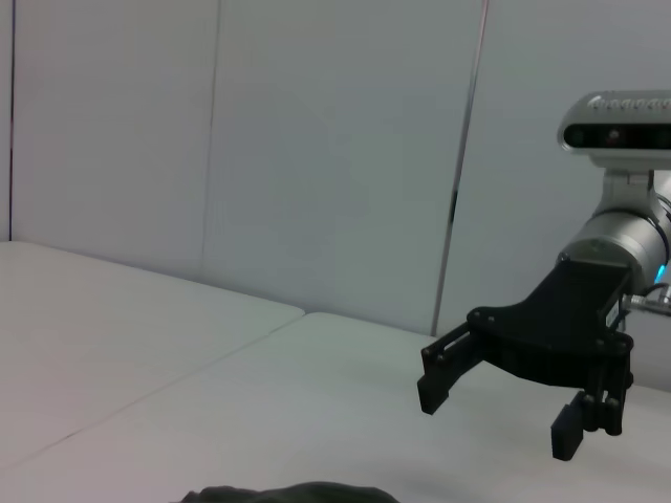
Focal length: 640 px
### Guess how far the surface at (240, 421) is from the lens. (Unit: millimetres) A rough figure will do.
557 millimetres.

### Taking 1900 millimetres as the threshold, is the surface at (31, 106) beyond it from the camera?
No.

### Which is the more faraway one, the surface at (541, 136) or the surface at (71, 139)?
The surface at (71, 139).

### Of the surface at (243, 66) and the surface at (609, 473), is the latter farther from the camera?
No.

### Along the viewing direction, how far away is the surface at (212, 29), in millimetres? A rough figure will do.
897 millimetres.

